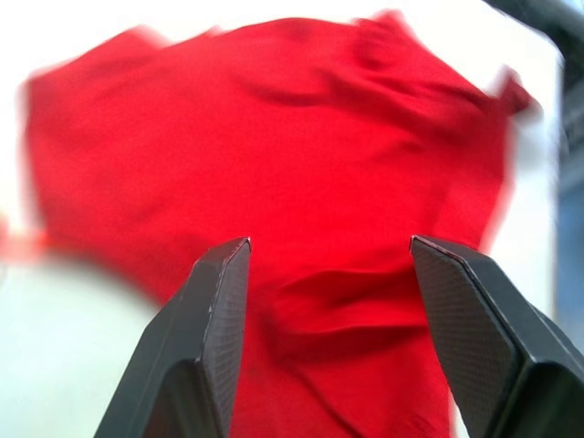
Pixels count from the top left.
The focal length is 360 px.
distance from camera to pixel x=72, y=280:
15 cm.
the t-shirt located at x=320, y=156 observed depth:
24 cm.
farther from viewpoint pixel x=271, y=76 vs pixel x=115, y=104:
Pixel x=271, y=76.
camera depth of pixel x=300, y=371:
15 cm.
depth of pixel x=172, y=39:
26 cm.
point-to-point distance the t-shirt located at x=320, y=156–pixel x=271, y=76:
8 cm.
